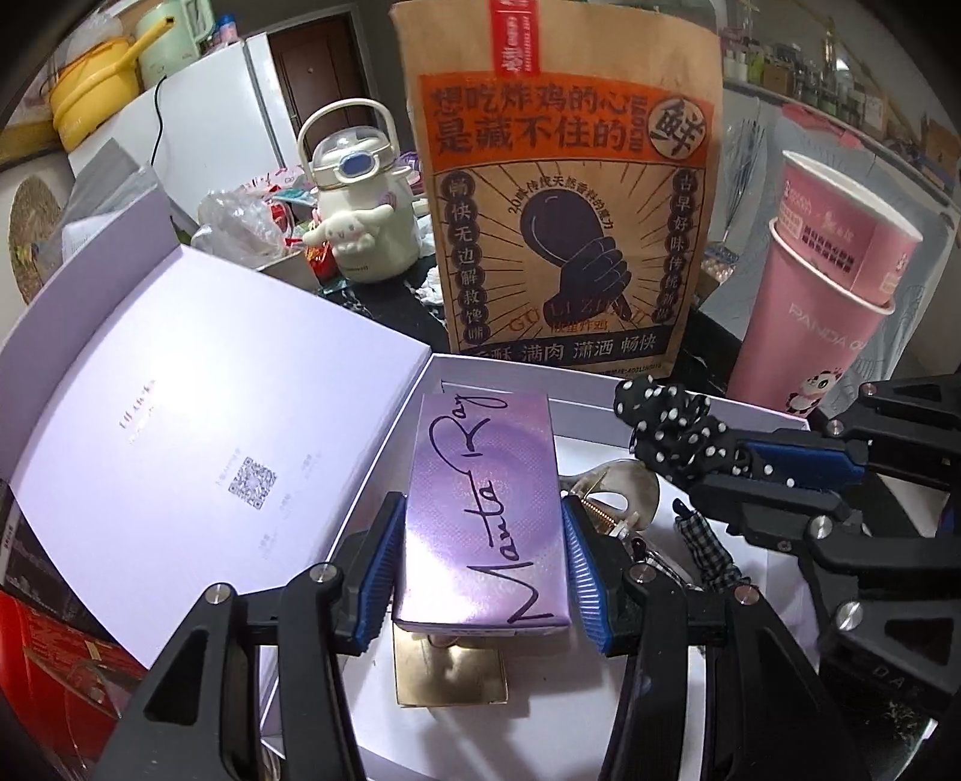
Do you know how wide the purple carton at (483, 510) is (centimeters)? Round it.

Approx. 5 centimeters

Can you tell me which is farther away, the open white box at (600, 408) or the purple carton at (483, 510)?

The open white box

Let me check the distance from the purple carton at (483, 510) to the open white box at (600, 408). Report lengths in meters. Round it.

Approx. 0.11 meters

